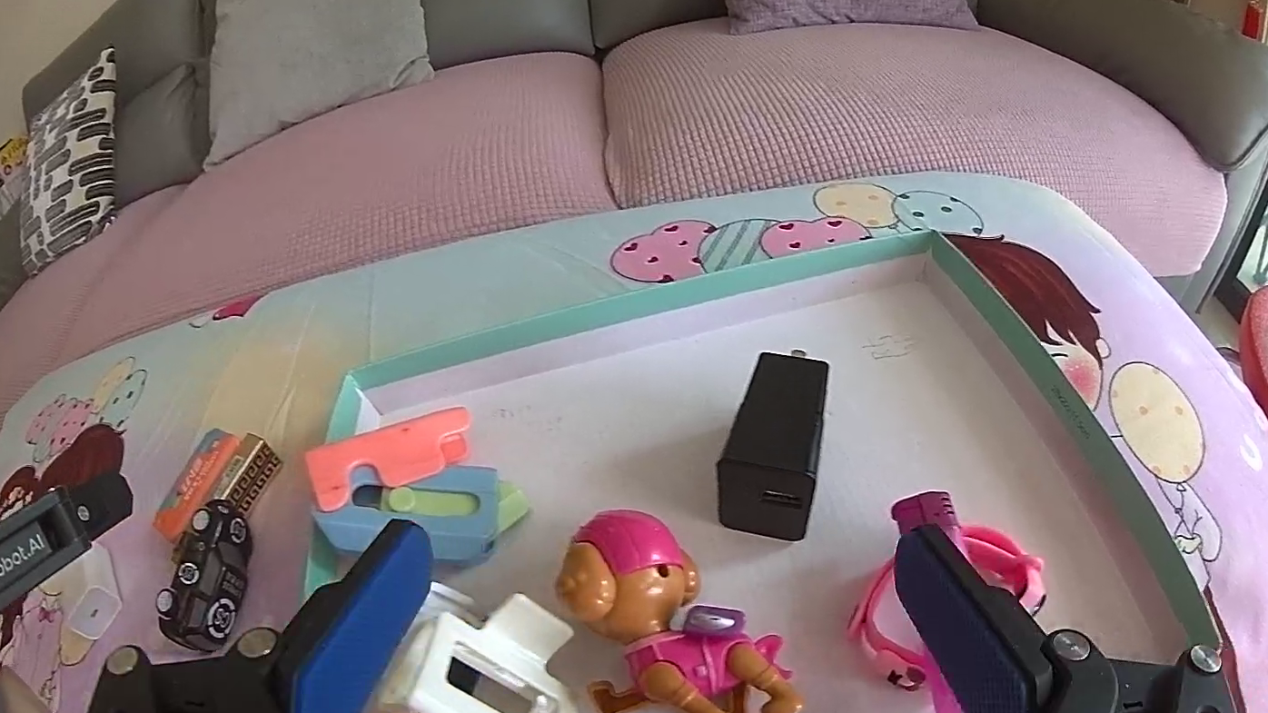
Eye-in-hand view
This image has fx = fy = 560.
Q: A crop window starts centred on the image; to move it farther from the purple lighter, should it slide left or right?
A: left
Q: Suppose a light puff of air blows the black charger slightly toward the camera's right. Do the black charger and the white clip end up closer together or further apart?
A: further apart
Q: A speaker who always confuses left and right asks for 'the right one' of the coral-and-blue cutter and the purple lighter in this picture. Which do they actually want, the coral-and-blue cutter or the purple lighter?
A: the coral-and-blue cutter
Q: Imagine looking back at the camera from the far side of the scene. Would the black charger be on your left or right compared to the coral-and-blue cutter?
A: left
